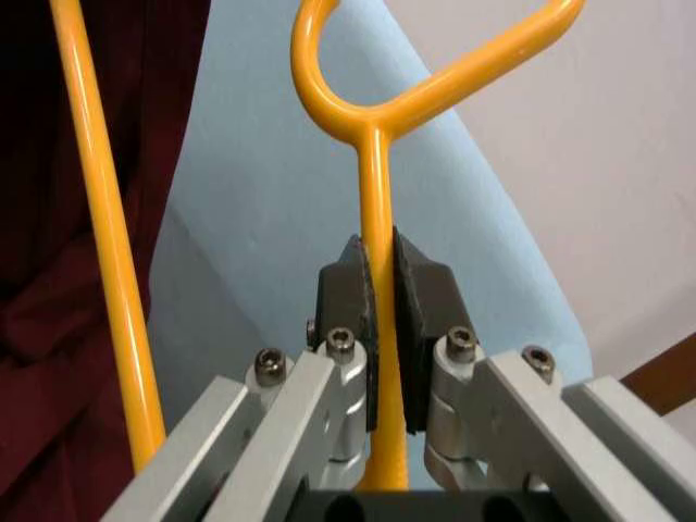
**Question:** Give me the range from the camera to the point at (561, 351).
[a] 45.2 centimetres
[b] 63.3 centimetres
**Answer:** a

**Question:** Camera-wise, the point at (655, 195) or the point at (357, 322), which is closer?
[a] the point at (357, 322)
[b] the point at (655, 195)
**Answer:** a

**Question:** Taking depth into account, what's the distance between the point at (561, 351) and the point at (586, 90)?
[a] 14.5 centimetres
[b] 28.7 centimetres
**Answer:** b

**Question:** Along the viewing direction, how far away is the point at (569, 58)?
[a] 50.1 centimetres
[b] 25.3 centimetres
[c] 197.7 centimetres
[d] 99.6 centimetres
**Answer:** a

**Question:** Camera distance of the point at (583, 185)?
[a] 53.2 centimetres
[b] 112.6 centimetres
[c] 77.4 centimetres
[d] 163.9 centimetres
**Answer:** a

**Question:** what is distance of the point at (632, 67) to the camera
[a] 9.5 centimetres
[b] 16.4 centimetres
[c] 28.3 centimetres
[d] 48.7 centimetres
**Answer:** d

